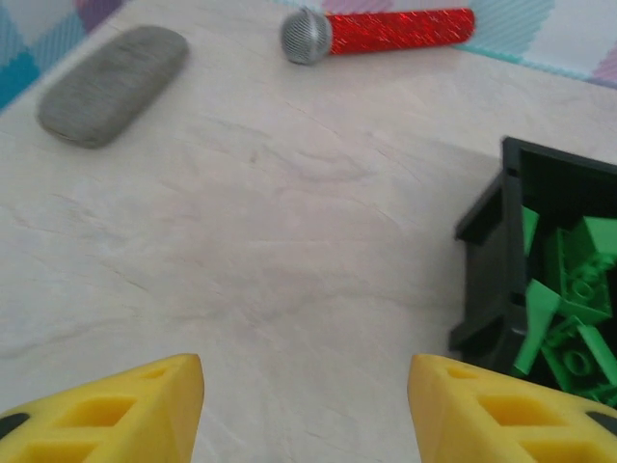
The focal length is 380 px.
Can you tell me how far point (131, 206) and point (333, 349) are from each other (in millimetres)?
183

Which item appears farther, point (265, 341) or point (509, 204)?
point (265, 341)

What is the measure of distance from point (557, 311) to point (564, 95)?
0.958 ft

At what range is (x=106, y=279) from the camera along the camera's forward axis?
0.26 m

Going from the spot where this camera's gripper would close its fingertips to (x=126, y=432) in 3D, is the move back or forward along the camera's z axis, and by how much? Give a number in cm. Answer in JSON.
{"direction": "back", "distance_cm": 3.5}

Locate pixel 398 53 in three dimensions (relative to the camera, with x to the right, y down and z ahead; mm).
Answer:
(111, -208, 436)

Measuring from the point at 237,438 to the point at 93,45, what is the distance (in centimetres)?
40.2

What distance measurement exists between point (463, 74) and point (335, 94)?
0.16m

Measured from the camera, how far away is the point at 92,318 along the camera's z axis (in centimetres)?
24.0

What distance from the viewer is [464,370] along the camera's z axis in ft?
0.26

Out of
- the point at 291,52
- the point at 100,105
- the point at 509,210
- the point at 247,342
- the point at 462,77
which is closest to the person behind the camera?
the point at 509,210

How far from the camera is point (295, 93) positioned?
379mm

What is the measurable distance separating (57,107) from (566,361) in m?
0.40

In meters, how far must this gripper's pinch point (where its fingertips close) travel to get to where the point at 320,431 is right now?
0.15

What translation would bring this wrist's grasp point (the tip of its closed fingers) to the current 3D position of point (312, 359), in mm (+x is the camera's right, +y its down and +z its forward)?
(5, 45, 148)

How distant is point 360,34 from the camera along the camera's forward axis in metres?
0.39

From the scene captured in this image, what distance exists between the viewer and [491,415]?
0.07m

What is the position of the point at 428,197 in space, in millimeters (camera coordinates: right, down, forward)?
(107, -30, 323)

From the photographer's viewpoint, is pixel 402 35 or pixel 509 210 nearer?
pixel 509 210

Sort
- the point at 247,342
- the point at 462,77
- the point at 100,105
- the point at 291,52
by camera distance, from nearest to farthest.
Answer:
the point at 247,342 < the point at 100,105 < the point at 291,52 < the point at 462,77

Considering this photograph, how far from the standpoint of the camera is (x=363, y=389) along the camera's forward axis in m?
0.23

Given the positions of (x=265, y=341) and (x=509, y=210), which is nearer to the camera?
(x=509, y=210)

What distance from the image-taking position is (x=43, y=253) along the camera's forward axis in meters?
0.26

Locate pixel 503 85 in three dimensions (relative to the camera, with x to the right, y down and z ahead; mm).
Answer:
(226, -166, 423)

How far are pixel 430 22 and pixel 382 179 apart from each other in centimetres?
21.8

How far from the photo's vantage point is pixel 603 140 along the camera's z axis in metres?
0.39

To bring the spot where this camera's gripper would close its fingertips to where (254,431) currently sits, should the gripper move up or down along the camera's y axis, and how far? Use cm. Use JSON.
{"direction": "down", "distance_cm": 7.8}
